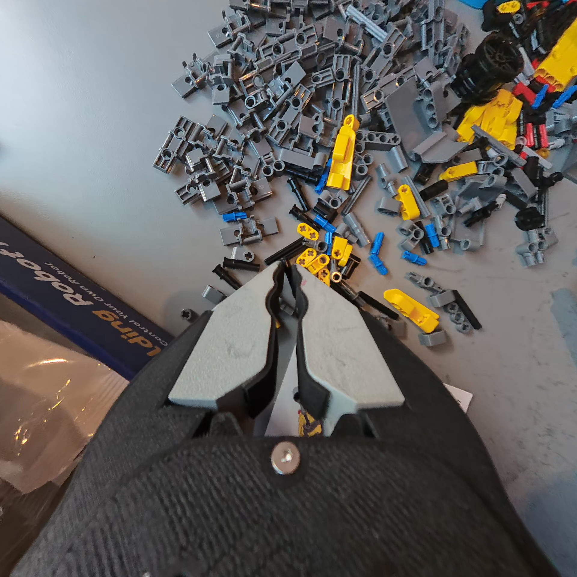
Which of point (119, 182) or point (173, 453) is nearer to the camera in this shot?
point (173, 453)

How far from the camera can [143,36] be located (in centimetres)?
16.3

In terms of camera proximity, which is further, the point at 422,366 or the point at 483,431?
the point at 483,431

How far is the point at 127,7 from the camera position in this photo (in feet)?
0.534

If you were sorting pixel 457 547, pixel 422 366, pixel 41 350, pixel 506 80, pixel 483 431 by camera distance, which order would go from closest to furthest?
pixel 457 547 → pixel 422 366 → pixel 41 350 → pixel 506 80 → pixel 483 431

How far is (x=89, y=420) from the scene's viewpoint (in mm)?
101

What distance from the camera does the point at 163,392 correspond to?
66mm

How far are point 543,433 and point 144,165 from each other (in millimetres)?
331

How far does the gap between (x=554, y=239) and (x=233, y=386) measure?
0.228 metres

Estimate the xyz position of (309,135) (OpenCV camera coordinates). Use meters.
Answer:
(0.013, -0.099, 0.157)

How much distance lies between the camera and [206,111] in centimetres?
16.3

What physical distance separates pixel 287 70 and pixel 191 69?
0.062 metres

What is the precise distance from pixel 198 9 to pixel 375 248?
20.3 centimetres

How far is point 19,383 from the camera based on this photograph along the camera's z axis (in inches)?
3.80

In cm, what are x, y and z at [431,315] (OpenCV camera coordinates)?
(9.6, 1.8, 16.2)

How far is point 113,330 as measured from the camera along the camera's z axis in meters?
0.119

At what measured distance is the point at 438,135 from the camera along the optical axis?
160 mm
